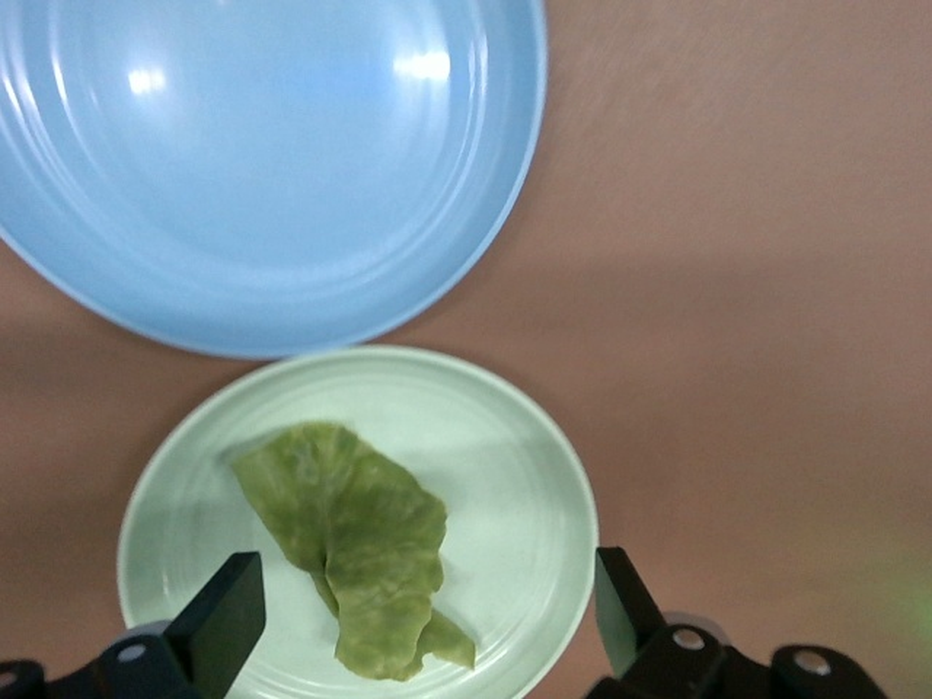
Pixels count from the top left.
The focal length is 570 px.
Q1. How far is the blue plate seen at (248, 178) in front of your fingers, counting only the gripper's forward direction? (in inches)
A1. around 2.6 inches

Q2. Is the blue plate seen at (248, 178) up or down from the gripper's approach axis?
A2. up

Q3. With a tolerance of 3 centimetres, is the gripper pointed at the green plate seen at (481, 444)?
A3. yes

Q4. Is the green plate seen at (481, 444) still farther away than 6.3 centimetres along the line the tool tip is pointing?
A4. yes

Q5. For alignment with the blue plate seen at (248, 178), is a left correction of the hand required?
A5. yes

